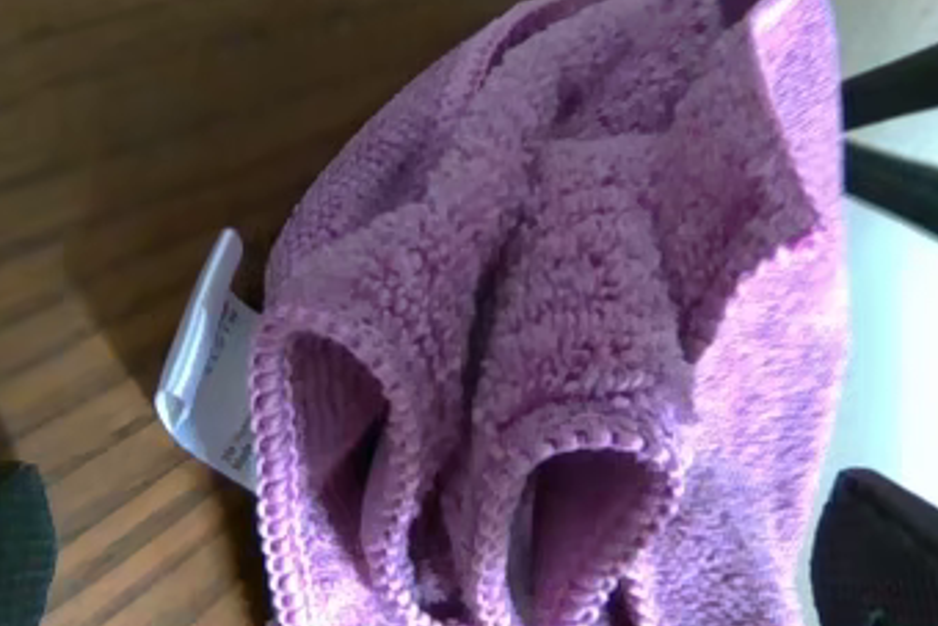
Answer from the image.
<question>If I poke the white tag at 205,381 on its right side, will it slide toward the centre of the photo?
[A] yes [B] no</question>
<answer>B</answer>
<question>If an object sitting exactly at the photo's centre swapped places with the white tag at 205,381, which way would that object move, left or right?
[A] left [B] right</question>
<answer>A</answer>
